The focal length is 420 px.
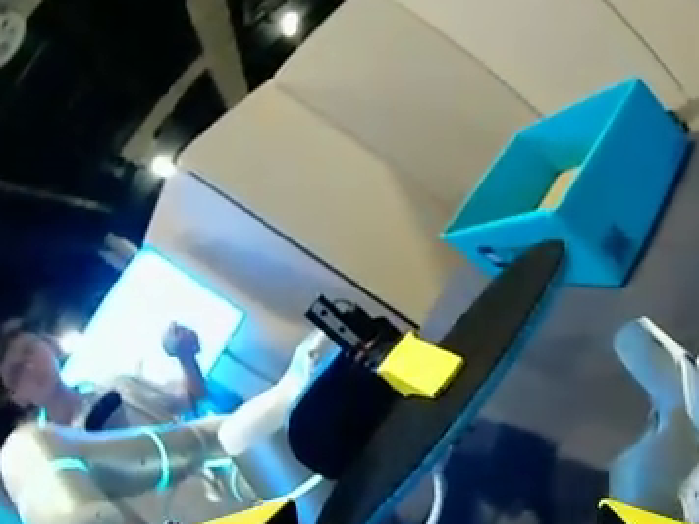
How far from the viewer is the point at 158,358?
1731mm

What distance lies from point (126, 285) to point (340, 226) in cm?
106.6

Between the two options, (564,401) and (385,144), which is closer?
(564,401)

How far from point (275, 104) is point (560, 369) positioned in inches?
81.11

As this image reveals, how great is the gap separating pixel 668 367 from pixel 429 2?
96.21 inches

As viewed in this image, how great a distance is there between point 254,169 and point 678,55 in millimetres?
2276

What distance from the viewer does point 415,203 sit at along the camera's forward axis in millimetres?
2156

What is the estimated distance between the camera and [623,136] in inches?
17.63

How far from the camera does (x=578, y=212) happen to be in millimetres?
431

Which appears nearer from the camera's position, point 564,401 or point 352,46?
point 564,401

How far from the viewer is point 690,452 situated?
164mm

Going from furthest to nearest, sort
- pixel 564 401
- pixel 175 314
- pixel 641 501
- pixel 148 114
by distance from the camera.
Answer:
pixel 148 114 > pixel 175 314 > pixel 564 401 > pixel 641 501

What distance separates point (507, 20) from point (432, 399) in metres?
2.321

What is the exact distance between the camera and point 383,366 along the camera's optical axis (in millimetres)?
204

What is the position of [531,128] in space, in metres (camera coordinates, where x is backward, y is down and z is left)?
(-0.764, -0.291, -0.349)

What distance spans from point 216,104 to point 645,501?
5.273 metres

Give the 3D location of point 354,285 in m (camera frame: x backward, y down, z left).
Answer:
(-1.909, 0.108, -0.023)

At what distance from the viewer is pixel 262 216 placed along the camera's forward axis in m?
1.857

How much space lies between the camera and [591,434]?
13.32 inches

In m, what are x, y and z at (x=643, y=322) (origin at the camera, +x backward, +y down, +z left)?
(-0.174, 0.026, -0.151)

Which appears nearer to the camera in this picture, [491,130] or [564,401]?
[564,401]

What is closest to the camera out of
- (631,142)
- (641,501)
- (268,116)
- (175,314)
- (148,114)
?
(641,501)

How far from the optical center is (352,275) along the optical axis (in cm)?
190.8
